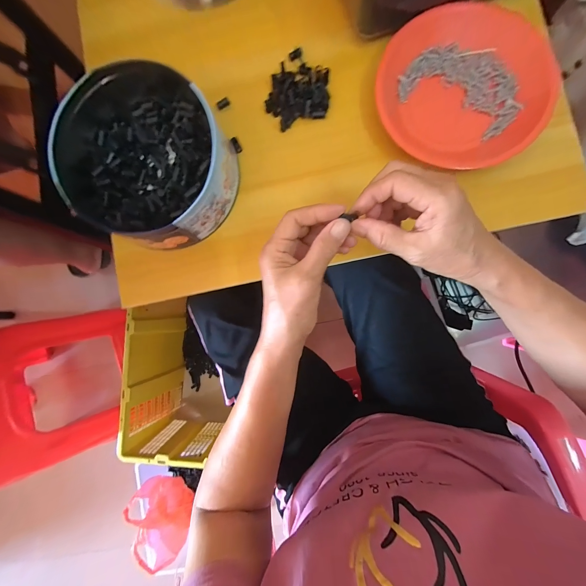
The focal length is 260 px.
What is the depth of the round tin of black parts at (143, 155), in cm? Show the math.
Endpoints: (47, 157), (238, 157)
True size ≈ 23.0 cm
Size in pixels = 238 − 47 = 191 px
Depth = focal length × true size / size in pixels = 260 × 23.0 / 191 = 31.3 cm
